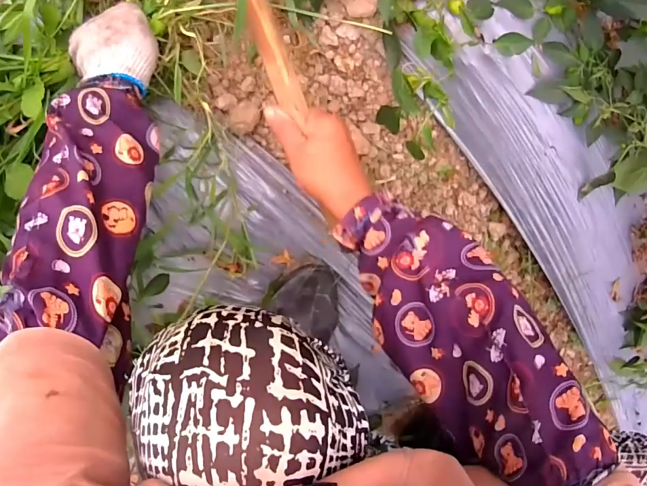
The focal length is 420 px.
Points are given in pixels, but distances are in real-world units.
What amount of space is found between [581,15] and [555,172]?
202 millimetres

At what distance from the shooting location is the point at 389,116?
0.436 m

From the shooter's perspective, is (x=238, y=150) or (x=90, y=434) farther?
(x=238, y=150)

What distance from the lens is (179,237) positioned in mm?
514

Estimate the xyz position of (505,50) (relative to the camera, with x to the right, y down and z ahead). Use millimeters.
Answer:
(185, -178, 350)

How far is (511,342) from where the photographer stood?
265mm

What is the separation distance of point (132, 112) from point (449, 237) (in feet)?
0.993

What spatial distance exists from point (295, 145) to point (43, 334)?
0.918 feet

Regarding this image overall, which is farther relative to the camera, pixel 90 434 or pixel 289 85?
pixel 289 85

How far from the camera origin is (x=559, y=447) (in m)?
0.214

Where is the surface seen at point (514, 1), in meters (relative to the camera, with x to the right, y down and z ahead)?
(0.235, -0.263, 0.388)

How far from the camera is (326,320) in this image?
0.565 metres

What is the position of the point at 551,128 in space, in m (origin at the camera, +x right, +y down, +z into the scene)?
(0.290, -0.128, 0.452)

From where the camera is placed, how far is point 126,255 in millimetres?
285

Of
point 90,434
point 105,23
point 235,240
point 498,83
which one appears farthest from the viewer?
point 235,240

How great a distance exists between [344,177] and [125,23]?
0.291 metres

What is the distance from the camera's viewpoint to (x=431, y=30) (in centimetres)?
39.6

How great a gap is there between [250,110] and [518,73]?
33.3 cm

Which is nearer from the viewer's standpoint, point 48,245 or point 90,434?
point 90,434

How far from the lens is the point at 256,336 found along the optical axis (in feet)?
0.671

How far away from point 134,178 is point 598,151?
1.816 feet

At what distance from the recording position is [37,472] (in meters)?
0.145

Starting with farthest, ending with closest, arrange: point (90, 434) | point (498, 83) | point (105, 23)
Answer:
point (498, 83) → point (105, 23) → point (90, 434)
